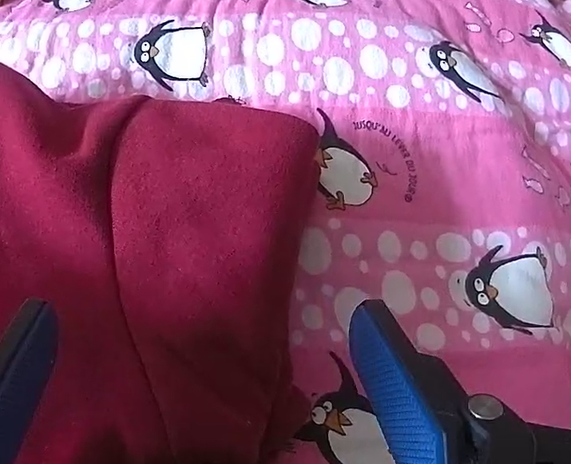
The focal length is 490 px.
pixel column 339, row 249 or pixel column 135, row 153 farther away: pixel column 339, row 249
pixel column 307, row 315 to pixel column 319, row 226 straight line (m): 0.049
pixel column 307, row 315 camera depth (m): 0.225
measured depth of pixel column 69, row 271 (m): 0.168
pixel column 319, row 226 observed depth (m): 0.251
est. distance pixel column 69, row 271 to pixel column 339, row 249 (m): 0.130
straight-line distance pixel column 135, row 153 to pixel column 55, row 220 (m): 0.044
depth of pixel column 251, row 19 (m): 0.299
